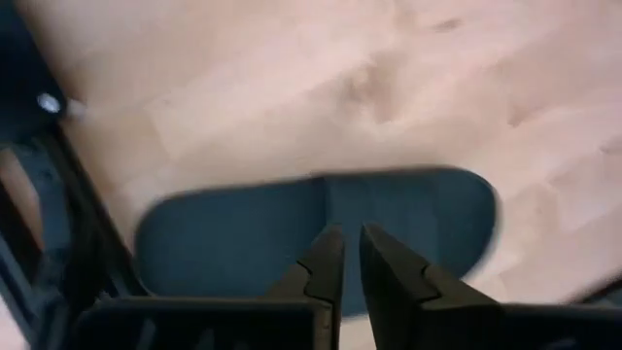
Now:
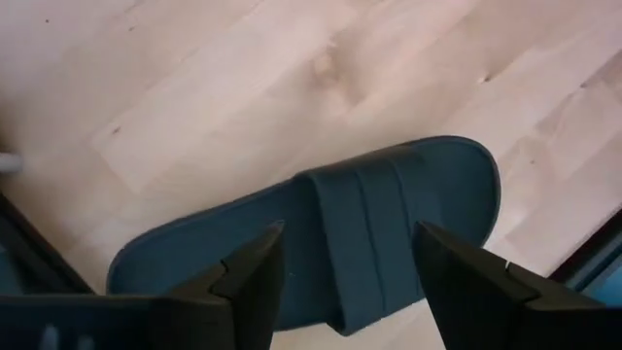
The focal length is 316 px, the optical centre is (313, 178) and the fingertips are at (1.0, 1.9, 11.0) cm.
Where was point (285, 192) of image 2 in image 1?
[299, 187]
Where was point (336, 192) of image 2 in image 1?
[346, 198]
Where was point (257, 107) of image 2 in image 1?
[293, 105]
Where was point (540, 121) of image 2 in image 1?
[554, 173]
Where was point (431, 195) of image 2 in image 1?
[430, 219]
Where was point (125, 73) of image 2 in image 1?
[187, 55]
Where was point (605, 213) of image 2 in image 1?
[600, 275]
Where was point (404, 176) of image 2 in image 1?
[410, 196]
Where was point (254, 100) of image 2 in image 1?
[291, 99]
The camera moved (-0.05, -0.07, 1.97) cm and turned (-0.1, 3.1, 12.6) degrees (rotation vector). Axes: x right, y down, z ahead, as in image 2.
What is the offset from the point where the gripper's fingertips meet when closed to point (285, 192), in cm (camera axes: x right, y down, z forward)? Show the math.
Same point in image 1: (299, 187)
Lens distortion: small
With the camera's turn undone = (299, 187) rotated by (0.1, -3.1, -12.6) degrees = (284, 191)
Shift in x = 284 - 285 = -1 px, too small to triangulate
Depth: about 18.8 cm
Right of the camera = (x - centre x) * depth / focal length = (285 - 313) * 18.8 / 316 = -1.7 cm
Down from the camera = (y - centre y) * depth / focal length = (192 - 178) * 18.8 / 316 = 0.8 cm
Offset = (right, down, depth) - fingertips = (-1.7, 0.8, 18.8) - (1.0, 1.9, 11.0) = (-2.7, -1.1, 7.8) cm
Is that point where the fingertips would close? no
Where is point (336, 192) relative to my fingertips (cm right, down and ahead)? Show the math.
Same point in image 1: (346, 198)
Lens distortion: small
With the camera's turn undone = (346, 198) rotated by (0.1, -3.1, -12.6) degrees = (332, 192)
Shift in x = 332 - 336 = -4 px, too small to triangulate
Depth: about 15.2 cm
Right of the camera = (x - centre x) * depth / focal length = (336 - 313) * 15.2 / 316 = 1.1 cm
Down from the camera = (y - centre y) * depth / focal length = (192 - 178) * 15.2 / 316 = 0.7 cm
Offset = (right, down, depth) - fingertips = (1.1, 0.7, 15.2) - (1.0, 1.9, 11.0) = (0.1, -1.2, 4.2) cm
Is that point where the fingertips would close? no
